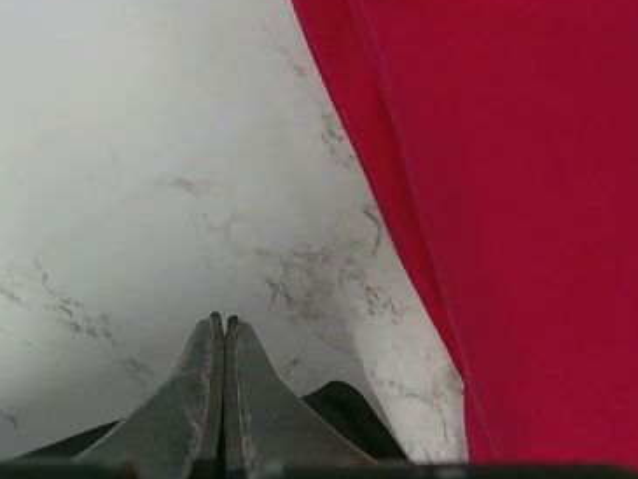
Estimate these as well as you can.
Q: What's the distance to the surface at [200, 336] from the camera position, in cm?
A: Approximately 13.2 centimeters
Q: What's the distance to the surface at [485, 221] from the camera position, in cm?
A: Approximately 16.4 centimeters
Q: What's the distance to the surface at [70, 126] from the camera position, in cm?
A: Approximately 21.9 centimeters
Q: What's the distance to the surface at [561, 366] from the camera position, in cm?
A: Approximately 16.1 centimeters
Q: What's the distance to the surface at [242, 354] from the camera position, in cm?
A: Approximately 12.1 centimeters
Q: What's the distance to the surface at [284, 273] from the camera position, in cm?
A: Approximately 20.9 centimeters
